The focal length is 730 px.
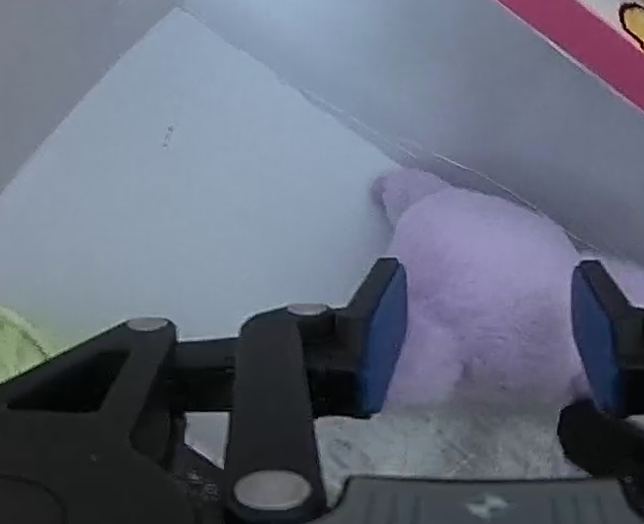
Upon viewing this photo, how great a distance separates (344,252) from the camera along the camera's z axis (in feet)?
0.801

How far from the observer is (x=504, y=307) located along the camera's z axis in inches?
5.93

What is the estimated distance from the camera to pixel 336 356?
0.108 m

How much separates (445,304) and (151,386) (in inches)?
3.11

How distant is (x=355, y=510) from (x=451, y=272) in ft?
0.309

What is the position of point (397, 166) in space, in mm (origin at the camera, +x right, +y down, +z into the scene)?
(26, -33, 256)

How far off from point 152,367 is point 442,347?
7.6 cm

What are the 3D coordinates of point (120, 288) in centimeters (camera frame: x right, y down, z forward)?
(-6.2, 1.0, 22.1)

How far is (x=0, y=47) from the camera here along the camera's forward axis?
15.9cm

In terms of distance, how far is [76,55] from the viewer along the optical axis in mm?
205

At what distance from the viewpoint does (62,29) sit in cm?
18.4

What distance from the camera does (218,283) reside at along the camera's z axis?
23.0 cm

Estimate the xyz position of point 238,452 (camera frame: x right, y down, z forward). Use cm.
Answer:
(-0.9, 2.0, 7.6)

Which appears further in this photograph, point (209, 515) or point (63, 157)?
point (63, 157)

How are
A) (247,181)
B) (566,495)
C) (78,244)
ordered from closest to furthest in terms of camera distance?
1. (566,495)
2. (78,244)
3. (247,181)

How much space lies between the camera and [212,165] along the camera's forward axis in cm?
23.9

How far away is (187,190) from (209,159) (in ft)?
0.043

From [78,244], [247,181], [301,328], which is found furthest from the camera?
[247,181]

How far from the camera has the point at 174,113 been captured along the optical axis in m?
0.240

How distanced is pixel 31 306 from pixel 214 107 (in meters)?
0.091

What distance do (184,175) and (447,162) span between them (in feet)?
0.286

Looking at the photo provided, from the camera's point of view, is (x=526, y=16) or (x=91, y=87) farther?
(x=91, y=87)

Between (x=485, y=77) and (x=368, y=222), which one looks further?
(x=368, y=222)
